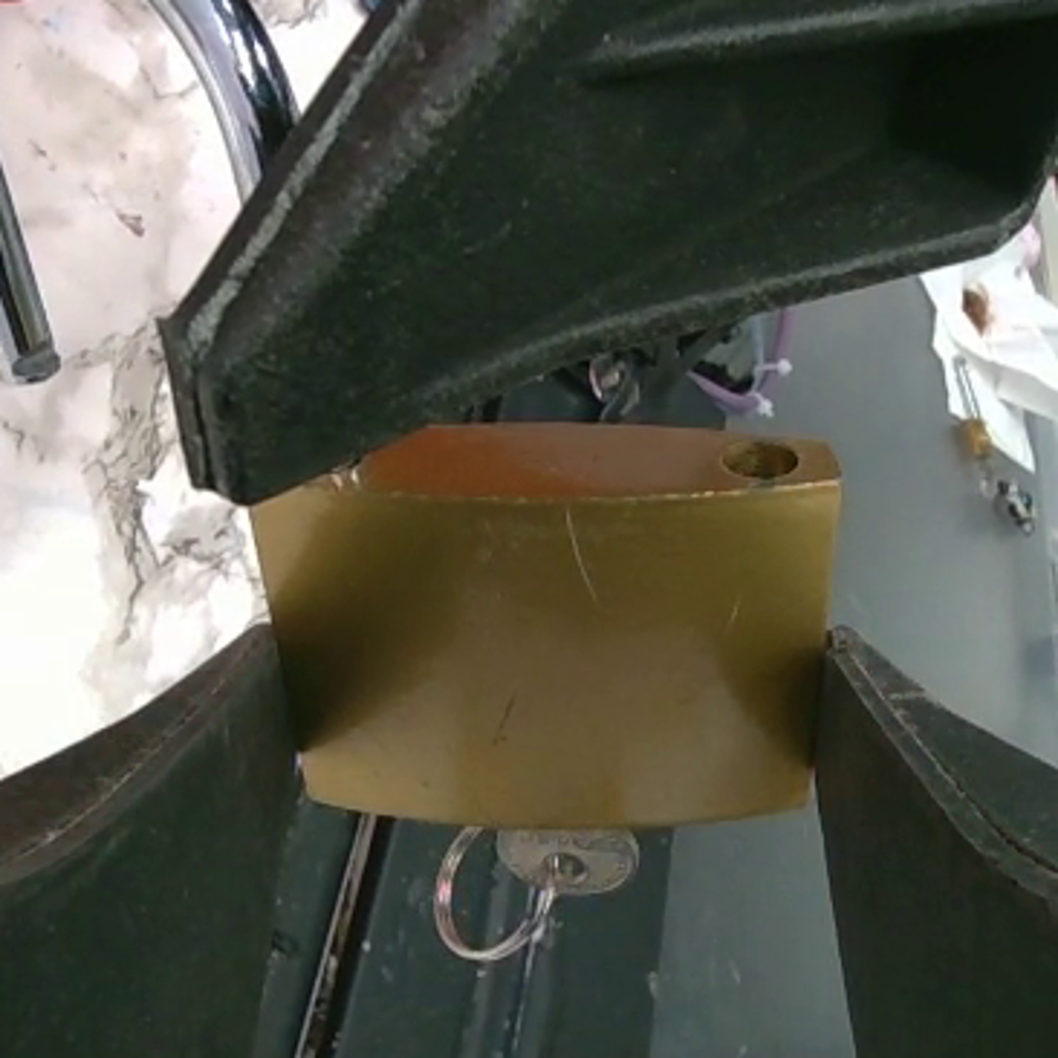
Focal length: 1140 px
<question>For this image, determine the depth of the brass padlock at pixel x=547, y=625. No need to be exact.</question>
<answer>It's 0.13 meters away.</answer>
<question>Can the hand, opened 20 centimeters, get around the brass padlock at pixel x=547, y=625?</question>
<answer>yes</answer>
